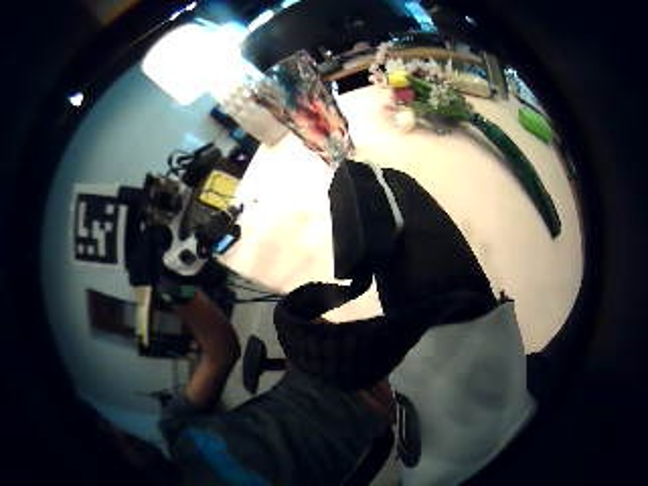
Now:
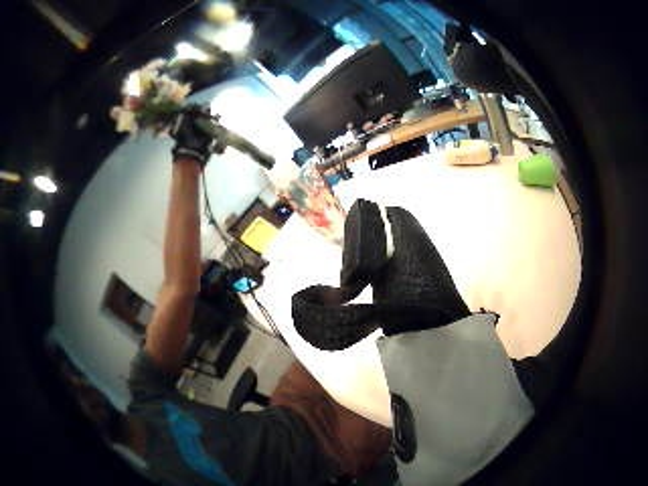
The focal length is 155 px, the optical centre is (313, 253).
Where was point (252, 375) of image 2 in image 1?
[258, 343]
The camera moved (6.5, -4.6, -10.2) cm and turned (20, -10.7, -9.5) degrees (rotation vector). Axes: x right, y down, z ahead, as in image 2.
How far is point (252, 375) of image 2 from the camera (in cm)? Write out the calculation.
Match in image 1: (258, 343)
Lens distortion: too large to triangulate
Depth ≈ 44.9 cm
